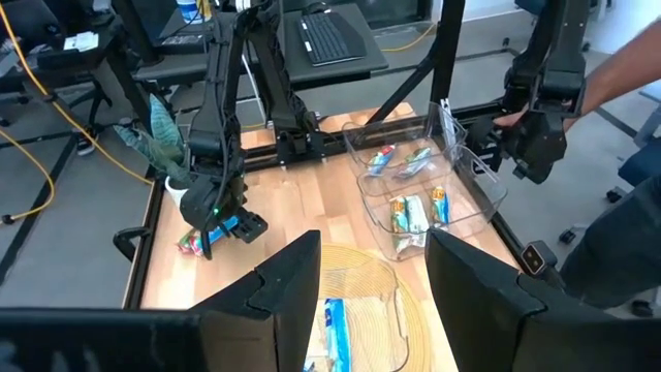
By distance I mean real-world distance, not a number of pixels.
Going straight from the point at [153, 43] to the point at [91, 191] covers 5 ft.
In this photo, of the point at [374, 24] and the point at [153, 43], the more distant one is the point at [374, 24].
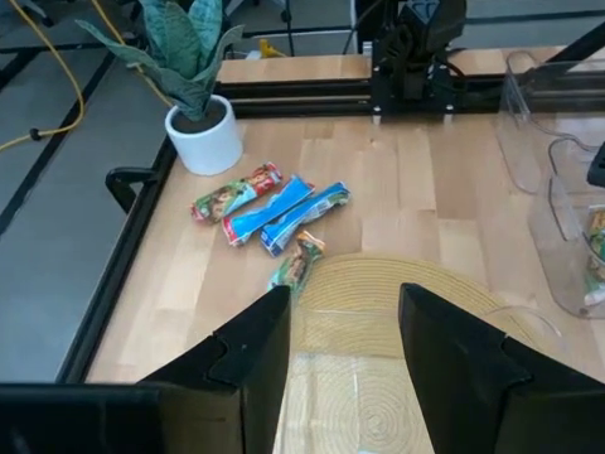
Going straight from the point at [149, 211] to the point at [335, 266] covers 1 ft.
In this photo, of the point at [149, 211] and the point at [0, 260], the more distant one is the point at [0, 260].
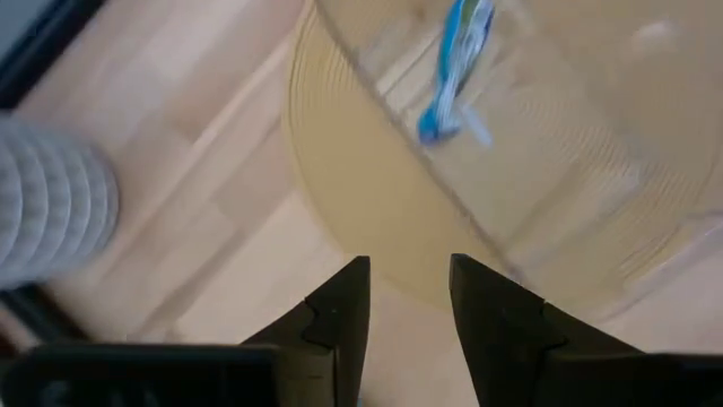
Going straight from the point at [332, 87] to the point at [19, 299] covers 1 ft.
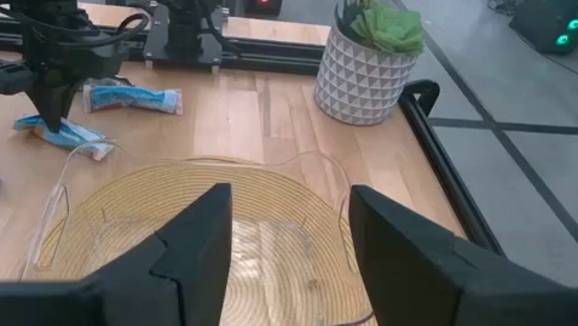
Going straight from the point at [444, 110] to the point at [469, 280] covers 8 ft.
